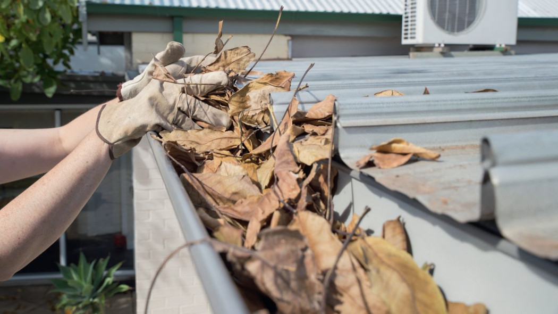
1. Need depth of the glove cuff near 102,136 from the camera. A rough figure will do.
about 118 cm
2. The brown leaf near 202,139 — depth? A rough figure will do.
about 109 cm
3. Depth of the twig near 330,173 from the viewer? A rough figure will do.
about 89 cm
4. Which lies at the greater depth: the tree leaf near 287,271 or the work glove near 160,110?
the work glove
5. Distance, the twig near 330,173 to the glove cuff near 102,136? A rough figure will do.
about 46 cm
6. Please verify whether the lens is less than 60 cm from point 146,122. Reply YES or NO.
NO
